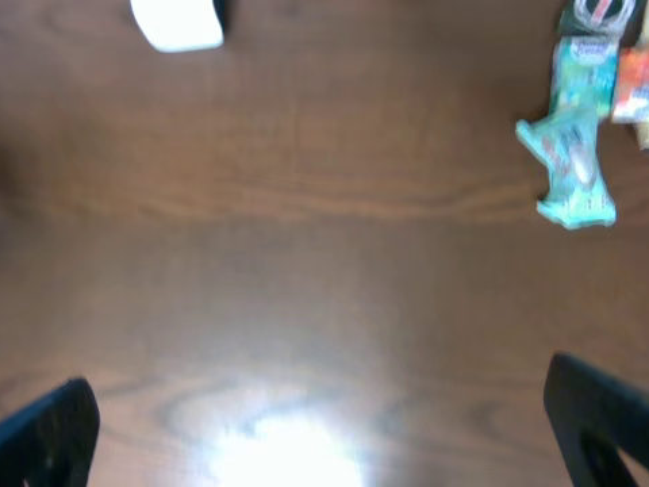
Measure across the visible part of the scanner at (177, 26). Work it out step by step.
Real size ~ 9.6 cm
Opposite edges: (138, 26), (226, 26)
Apparent size = 226 - 138 = 88 px
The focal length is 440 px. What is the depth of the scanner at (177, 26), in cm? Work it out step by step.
Depth = focal length * real size / apparent size = 440 * 9.6 / 88 = 48.0 cm
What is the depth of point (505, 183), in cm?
46.2
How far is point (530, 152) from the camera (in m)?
0.46
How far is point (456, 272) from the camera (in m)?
0.46
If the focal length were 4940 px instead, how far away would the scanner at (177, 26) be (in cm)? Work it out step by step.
Depth = focal length * real size / apparent size = 4940 * 9.6 / 88 = 538.9 cm
